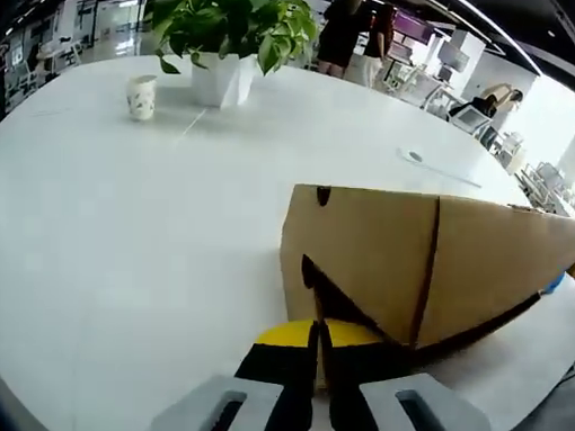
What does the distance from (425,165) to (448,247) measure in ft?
1.733

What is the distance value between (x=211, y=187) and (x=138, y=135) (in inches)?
8.45

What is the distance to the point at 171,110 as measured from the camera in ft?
1.429

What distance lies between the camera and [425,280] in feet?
0.187

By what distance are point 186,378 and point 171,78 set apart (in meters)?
0.760

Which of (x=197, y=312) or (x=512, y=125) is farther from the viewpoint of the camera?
(x=512, y=125)

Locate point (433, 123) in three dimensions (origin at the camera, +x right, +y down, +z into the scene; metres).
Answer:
(0.607, -0.400, 0.816)

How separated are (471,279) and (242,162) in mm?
337

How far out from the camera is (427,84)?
194.7 centimetres

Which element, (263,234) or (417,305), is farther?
(263,234)

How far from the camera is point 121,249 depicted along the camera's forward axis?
0.216 m

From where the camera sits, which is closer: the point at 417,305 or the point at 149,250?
the point at 417,305

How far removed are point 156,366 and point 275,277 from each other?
0.492ft

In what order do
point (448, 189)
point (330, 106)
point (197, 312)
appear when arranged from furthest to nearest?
point (330, 106) > point (448, 189) > point (197, 312)

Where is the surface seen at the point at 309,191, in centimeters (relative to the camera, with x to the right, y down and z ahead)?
(1.4, -1.5, 15.0)

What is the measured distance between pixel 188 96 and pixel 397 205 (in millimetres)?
591

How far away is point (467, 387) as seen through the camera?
0.517 feet

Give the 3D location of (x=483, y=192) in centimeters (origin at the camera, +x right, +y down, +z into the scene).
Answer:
(52.9, -6.3, 48.6)

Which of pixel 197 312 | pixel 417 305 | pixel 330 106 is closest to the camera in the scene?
pixel 417 305

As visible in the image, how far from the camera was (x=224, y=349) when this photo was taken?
17.7cm

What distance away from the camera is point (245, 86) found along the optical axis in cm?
47.1

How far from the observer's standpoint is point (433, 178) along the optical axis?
0.454 metres

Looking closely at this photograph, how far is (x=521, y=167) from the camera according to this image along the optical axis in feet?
8.948
